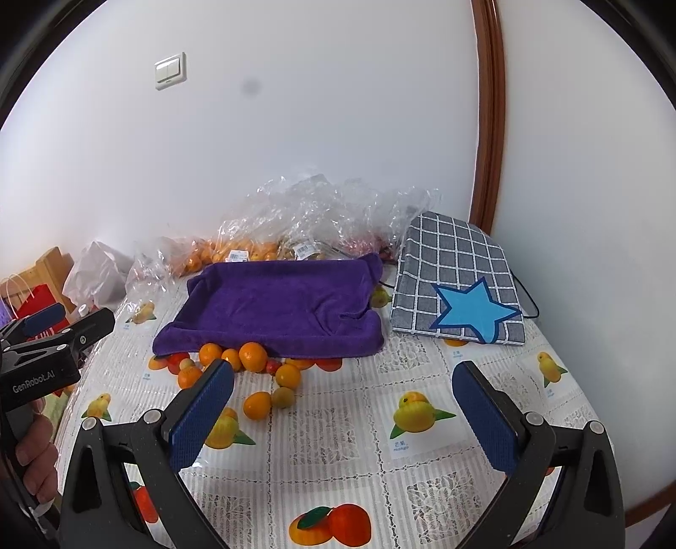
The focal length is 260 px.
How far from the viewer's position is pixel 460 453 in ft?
0.77

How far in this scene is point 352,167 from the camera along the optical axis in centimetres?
59.3

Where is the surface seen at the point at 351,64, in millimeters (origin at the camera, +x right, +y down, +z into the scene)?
(19, -519, 441)

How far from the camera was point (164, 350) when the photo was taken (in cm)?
35.7

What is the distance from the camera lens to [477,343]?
37.2cm

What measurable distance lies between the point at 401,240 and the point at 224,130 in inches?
19.39

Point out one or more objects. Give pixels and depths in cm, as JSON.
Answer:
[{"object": "purple towel", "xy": [279, 308], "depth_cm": 45.2}, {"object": "blue star", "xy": [474, 310], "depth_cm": 40.2}]

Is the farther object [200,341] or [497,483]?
[200,341]

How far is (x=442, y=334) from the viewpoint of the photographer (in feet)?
1.23

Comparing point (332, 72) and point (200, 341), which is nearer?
point (200, 341)

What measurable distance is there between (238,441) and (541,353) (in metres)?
0.47

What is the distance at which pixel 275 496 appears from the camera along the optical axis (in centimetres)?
20.5

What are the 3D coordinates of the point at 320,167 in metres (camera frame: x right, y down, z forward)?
(-0.054, -0.291, 0.587)

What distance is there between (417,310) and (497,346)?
151mm

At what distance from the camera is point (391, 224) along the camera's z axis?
49.4cm

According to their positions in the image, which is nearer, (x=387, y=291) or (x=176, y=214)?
(x=387, y=291)

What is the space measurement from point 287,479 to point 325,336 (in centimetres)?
19.7

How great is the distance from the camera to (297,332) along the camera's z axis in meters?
0.40
